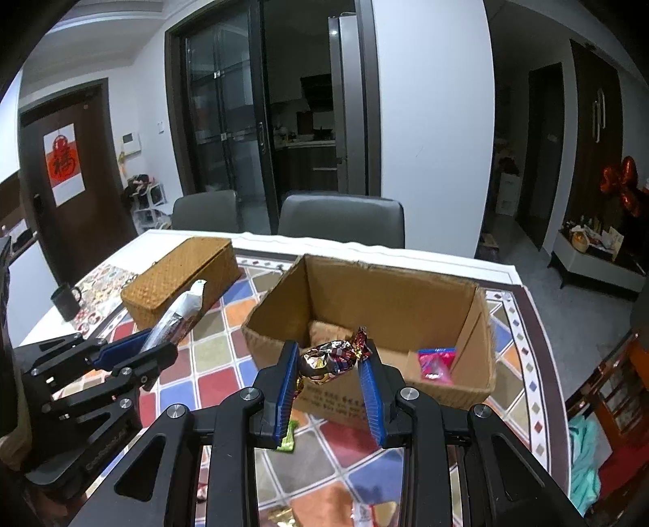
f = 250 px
[INFO] depth at pixel 410,412: 7.0 centimeters
[INFO] pixel 263,139/pixel 322,395 closer to camera: pixel 322,395
[INFO] depth reading for pixel 487,303: 43.8 centimeters
[INFO] closest to lens, pixel 423,411 or pixel 379,170: pixel 423,411
[INFO] real distance pixel 263,139 to pixel 410,412: 166.7 centimeters
[INFO] pixel 157,401 depth: 29.4 centimeters
